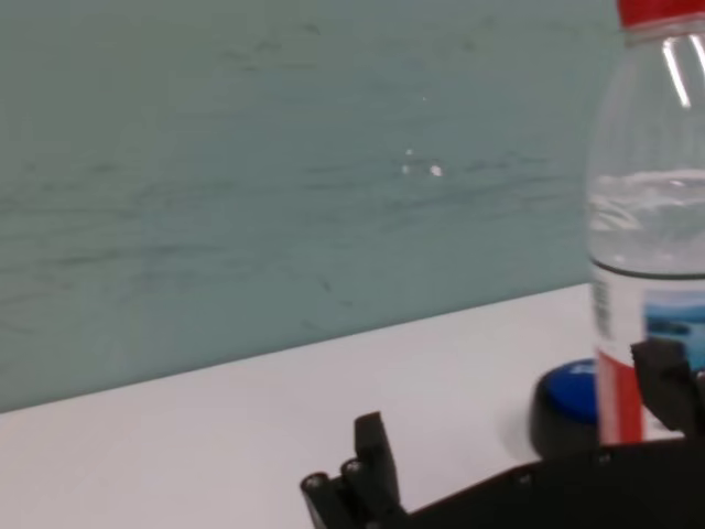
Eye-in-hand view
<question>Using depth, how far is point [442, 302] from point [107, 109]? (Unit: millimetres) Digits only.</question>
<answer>301</answer>
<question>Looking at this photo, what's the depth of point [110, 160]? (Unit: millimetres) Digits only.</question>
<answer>463</answer>
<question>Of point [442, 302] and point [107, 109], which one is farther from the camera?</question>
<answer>point [442, 302]</answer>
